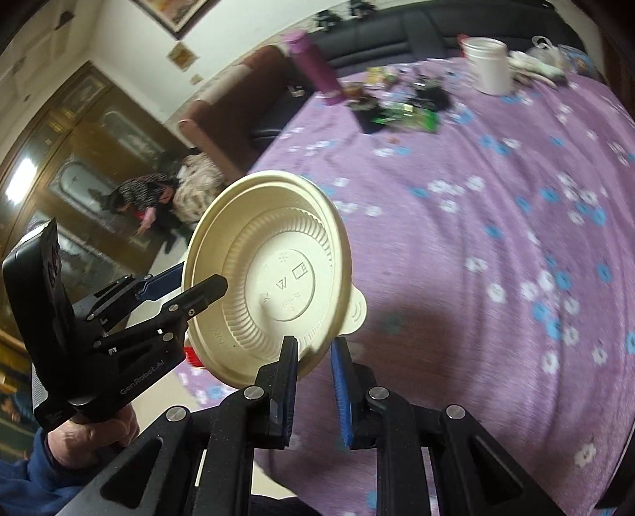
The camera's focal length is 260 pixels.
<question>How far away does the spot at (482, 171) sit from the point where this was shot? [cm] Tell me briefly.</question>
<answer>From the lens, the spot at (482, 171) is about 25.9 cm away.</answer>
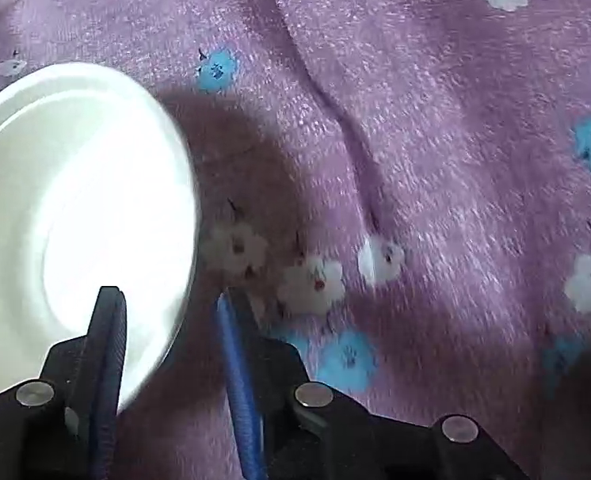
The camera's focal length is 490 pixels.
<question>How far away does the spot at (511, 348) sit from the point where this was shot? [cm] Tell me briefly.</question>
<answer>From the lens, the spot at (511, 348) is about 14.9 cm away.</answer>
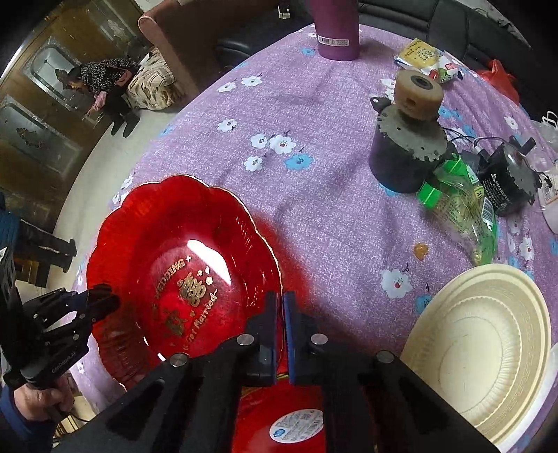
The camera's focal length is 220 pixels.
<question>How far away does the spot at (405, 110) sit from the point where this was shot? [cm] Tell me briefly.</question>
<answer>From the lens, the spot at (405, 110) is about 10.7 cm away.</answer>
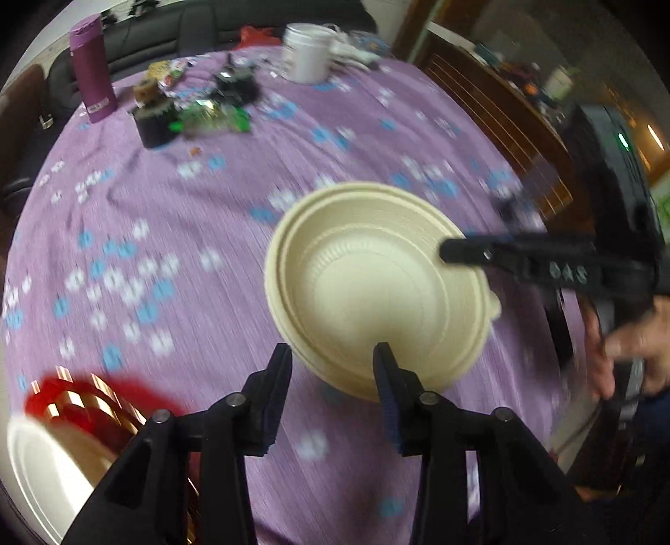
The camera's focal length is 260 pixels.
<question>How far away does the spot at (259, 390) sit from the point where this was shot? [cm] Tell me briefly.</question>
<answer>From the lens, the spot at (259, 390) is about 8.0 cm away.</answer>
